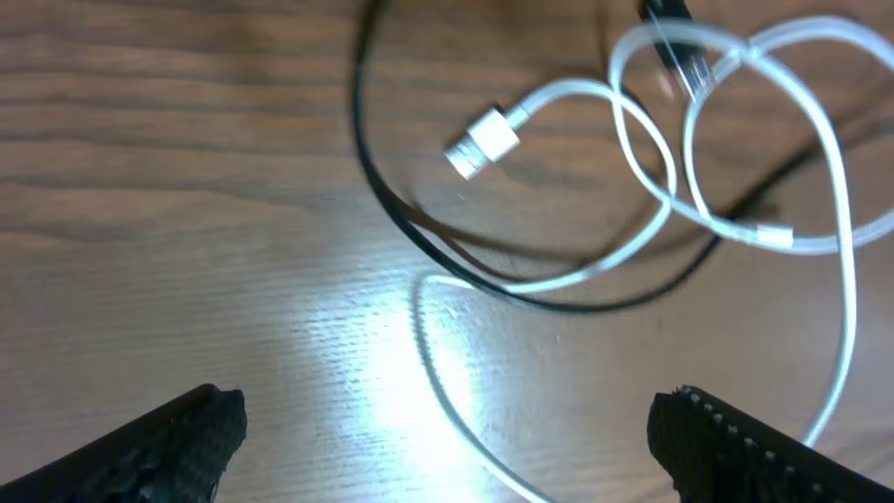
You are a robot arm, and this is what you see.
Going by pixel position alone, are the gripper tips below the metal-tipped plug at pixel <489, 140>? yes
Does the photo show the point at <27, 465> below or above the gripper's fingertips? below
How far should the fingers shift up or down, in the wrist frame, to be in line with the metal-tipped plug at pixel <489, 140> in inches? up 1.3
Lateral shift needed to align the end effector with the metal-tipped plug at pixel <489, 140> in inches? right 0.6
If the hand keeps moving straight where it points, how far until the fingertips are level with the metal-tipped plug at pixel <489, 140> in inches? 4.2
